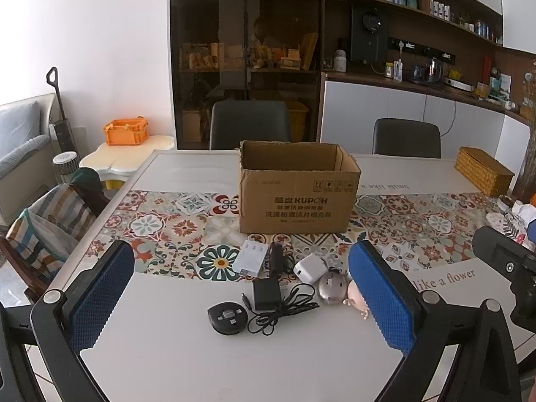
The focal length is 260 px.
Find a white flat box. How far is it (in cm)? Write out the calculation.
Location: (251, 258)
Endpoints: (238, 253), (263, 263)
Size in the image = sqrt((263 - 238)^2 + (263 - 253)^2) = 27 px
Real size ≈ 4.9 cm
Depth = focal length * real size / size in the image = 260 * 4.9 / 27 = 47.2 cm
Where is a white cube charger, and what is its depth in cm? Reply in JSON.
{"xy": [310, 268], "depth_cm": 40.0}
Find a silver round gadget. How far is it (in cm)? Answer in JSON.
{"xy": [331, 289], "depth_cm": 36.1}
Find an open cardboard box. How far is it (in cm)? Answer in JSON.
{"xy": [299, 192], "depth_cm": 47.5}
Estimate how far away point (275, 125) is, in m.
1.217
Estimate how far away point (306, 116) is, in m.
1.510
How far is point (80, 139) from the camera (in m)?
1.924
